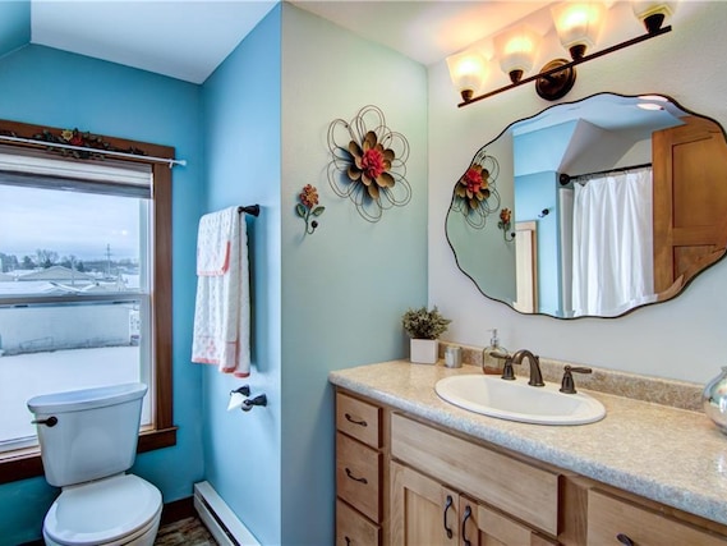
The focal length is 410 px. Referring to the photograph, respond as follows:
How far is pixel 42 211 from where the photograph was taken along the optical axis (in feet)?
6.31

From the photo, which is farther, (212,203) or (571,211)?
(212,203)

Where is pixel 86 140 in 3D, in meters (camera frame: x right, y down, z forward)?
(-1.38, -0.66, 1.97)

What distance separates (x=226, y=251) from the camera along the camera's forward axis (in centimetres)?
177

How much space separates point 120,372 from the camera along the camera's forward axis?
2.13 metres

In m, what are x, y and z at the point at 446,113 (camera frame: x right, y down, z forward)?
(0.41, -0.80, 2.05)

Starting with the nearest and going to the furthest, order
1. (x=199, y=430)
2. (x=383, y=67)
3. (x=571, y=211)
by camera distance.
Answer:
(x=571, y=211) → (x=383, y=67) → (x=199, y=430)

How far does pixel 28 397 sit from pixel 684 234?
2771mm

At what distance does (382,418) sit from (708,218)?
4.09 feet

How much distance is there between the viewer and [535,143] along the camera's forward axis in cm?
173

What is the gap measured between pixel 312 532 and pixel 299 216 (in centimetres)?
131

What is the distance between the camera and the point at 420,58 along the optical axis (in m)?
2.05

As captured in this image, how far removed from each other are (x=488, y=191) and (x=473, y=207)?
4.1 inches

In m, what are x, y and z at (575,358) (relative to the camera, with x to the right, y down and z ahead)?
(0.81, 0.33, 1.60)

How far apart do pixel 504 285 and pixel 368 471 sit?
37.9 inches

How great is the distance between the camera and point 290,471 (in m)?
1.63

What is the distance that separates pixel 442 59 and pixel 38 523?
295 cm

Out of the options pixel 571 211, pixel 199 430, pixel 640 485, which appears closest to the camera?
pixel 640 485

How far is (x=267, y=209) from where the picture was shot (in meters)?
1.70

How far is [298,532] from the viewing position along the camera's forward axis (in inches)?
64.8

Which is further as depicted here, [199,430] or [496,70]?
[199,430]

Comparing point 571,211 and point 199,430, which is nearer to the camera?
point 571,211

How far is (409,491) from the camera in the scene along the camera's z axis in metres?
1.42
